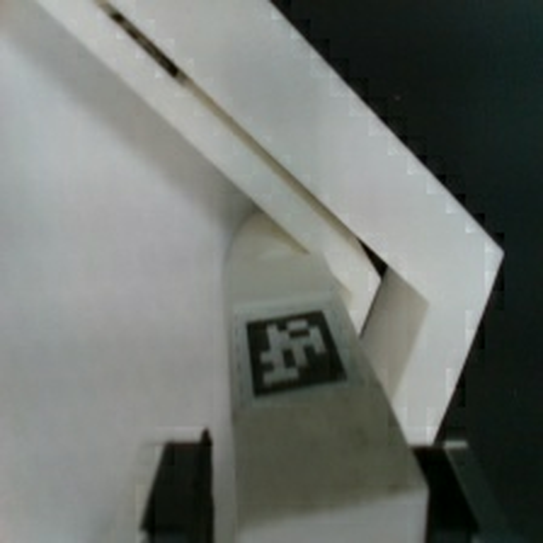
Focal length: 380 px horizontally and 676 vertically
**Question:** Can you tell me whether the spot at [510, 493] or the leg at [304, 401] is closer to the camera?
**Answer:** The leg at [304, 401], I think.

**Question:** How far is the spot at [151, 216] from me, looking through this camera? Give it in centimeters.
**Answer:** Around 13 cm.

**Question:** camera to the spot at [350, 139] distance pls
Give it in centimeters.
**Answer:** 11 cm or so.

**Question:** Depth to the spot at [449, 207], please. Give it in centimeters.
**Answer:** The camera is 12 cm from the spot at [449, 207].

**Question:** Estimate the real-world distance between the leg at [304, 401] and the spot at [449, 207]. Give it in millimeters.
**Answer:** They're about 78 mm apart.

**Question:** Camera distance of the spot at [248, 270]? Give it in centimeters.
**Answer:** The depth is 10 cm.

